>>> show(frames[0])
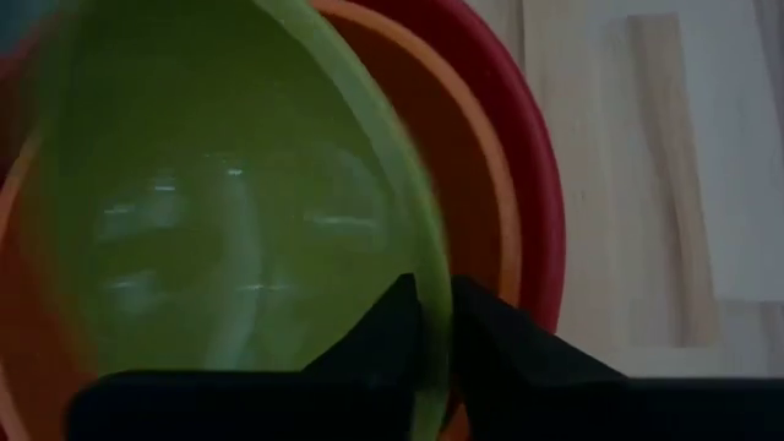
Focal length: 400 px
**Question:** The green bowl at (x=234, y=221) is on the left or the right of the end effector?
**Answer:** left

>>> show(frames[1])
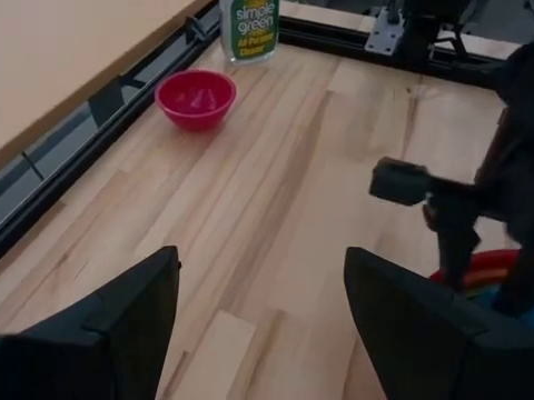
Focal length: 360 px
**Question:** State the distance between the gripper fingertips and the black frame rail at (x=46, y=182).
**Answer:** approximately 44.5 cm

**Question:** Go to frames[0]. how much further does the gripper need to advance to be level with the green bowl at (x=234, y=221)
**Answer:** approximately 4.6 cm

